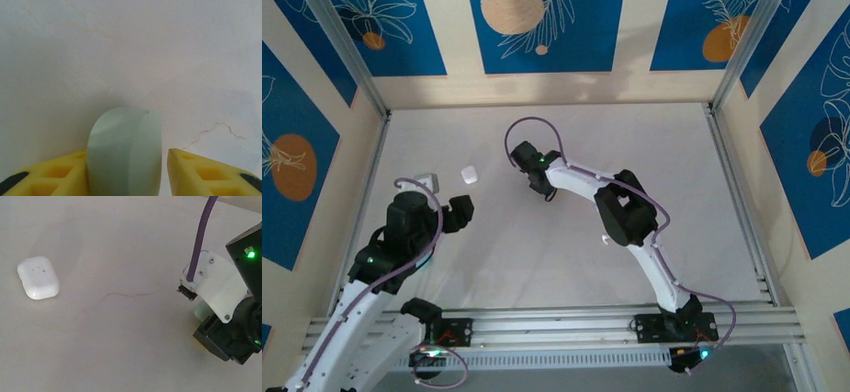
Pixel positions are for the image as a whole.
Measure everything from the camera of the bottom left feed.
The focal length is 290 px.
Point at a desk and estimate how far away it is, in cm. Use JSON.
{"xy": [98, 375], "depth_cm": 34.2}
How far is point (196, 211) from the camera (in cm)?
57.2
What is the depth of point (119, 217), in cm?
49.1
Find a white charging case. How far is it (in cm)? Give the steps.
Pixel: (37, 278)
Edges: (30, 257), (46, 298)
Size in the image = sqrt((46 - 30)^2 + (298 - 257)^2) = 44 px
True size ≈ 5.6 cm
Depth = focal length * true size / size in the image = 290 * 5.6 / 44 = 36.9 cm
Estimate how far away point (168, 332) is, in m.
0.404
